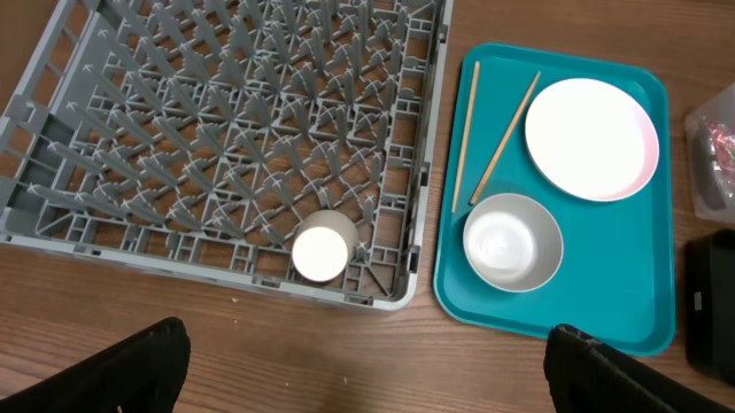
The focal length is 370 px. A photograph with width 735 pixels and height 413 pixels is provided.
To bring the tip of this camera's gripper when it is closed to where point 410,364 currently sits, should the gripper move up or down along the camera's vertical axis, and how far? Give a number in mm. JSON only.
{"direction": "down", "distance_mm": 156}

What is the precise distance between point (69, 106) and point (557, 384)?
1.927ft

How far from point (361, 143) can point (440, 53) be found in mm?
153

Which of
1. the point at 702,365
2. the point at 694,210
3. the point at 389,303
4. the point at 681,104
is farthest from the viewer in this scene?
the point at 681,104

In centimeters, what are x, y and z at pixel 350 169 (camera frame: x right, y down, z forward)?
(-2.4, -5.2, 50.6)

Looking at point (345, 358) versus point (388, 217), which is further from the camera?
point (388, 217)

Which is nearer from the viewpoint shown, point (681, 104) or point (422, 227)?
point (422, 227)

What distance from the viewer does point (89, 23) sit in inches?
19.50

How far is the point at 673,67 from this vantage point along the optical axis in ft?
1.882

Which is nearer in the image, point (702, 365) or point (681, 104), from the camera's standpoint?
point (702, 365)

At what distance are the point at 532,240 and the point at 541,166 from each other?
0.105m

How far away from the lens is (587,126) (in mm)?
534

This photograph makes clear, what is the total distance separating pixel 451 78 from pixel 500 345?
1.244 feet

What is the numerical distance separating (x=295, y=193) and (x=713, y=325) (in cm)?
52.7

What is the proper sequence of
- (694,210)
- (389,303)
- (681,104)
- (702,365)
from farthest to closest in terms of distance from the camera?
(681,104), (694,210), (702,365), (389,303)

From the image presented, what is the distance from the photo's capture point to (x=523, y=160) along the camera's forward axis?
20.58 inches

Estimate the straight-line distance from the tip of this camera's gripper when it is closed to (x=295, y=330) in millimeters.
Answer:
391

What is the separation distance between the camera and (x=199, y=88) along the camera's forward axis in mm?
529

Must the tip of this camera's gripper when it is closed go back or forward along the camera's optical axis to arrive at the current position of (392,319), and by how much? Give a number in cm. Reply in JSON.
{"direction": "forward", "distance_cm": 36.8}

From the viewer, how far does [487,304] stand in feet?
1.538

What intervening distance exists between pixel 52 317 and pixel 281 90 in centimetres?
40.9

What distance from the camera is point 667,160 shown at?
20.33 inches

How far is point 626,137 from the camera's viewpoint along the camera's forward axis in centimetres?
52.7

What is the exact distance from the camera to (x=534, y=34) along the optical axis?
582mm

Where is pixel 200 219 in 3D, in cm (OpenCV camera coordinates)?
(-21.7, 1.6, 48.1)

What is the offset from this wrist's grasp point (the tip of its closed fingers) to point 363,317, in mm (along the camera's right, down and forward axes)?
(-5, 102, 368)

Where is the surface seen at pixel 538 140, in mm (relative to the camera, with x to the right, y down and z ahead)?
(237, -94, 521)
